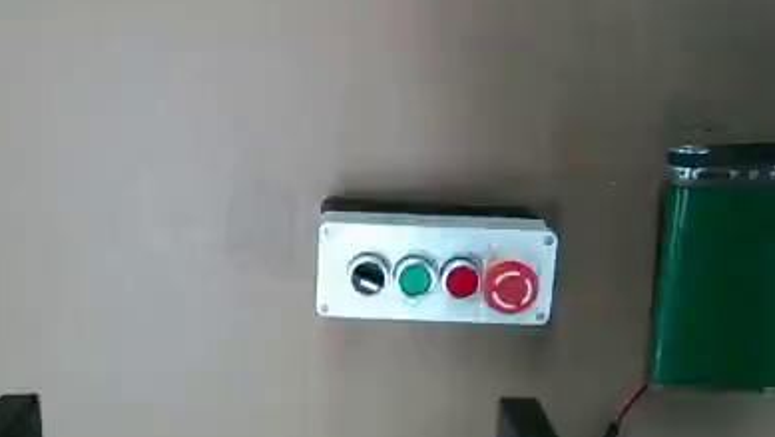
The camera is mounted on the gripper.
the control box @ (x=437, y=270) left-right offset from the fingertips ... 8.8 centimeters to the right
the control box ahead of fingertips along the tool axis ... 39.1 centimeters
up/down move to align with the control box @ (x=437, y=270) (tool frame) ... 7.9 centimeters down
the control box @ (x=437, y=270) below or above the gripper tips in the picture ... above
